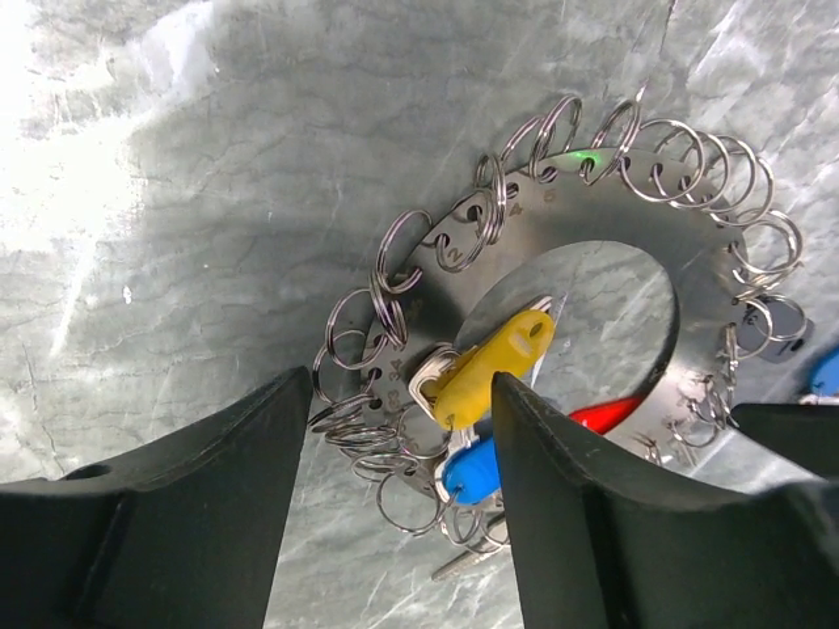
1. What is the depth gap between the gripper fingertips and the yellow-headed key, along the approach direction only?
15 mm.
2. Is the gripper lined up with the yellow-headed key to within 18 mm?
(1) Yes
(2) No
2
